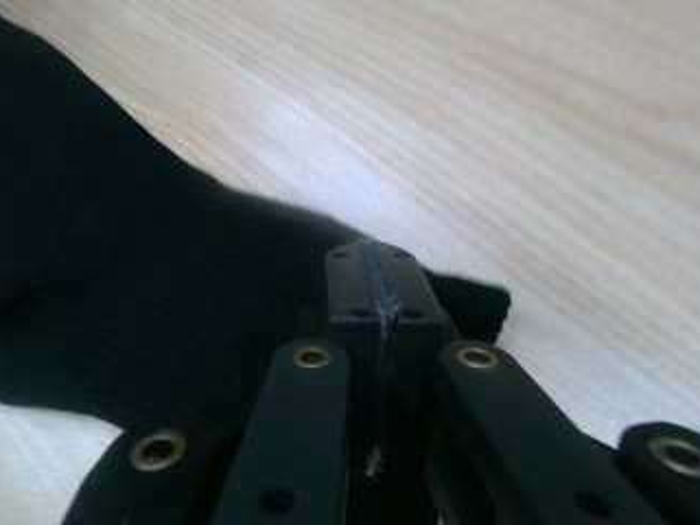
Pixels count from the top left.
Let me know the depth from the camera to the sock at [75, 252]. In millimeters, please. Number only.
128
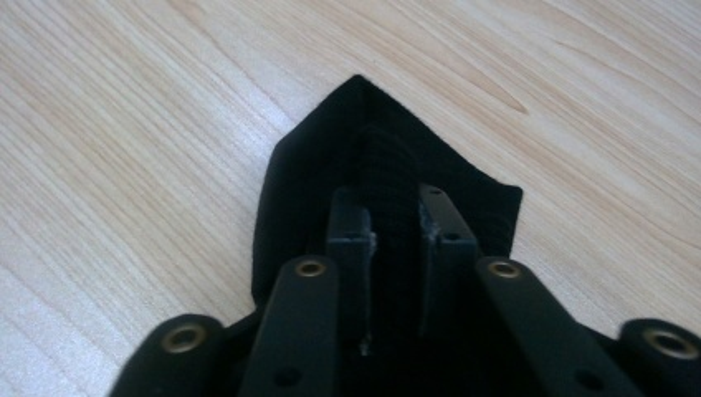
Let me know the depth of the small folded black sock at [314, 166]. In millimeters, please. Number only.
98
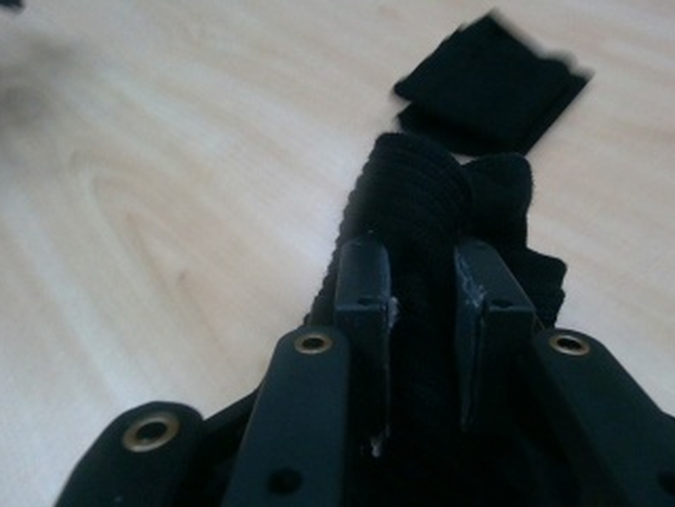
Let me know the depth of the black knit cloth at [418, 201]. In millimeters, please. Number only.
95
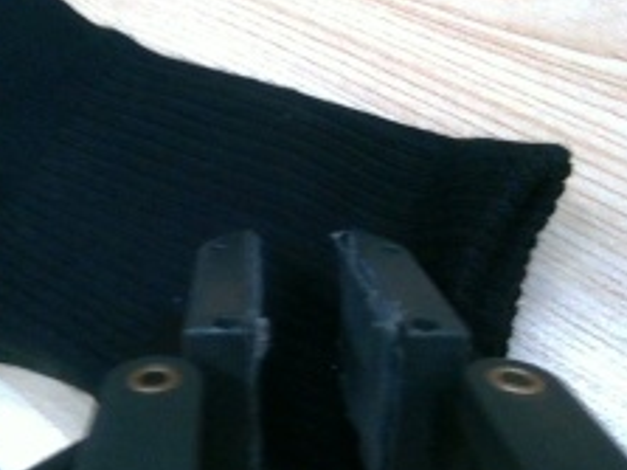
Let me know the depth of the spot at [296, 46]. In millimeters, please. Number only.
152
